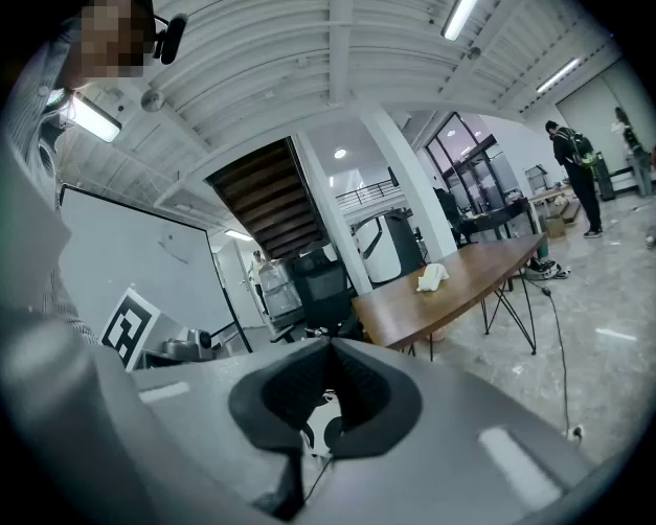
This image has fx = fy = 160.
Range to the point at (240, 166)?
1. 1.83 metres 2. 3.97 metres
1
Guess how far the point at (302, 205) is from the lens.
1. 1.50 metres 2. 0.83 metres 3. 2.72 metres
3
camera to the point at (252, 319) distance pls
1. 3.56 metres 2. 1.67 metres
1
